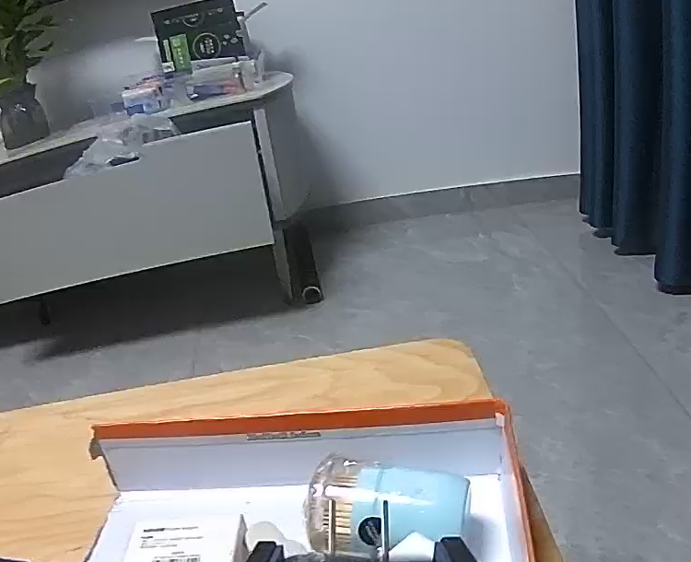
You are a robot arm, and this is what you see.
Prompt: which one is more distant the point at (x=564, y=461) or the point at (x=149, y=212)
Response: point at (x=149, y=212)

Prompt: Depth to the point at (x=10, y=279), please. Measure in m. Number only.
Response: 1.21

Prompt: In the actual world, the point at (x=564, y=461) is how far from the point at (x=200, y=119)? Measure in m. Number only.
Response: 0.86

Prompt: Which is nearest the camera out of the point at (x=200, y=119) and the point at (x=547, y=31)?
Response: point at (x=200, y=119)

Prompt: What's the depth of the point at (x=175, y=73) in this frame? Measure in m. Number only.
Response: 1.46

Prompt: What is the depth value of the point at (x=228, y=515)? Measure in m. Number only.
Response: 0.31

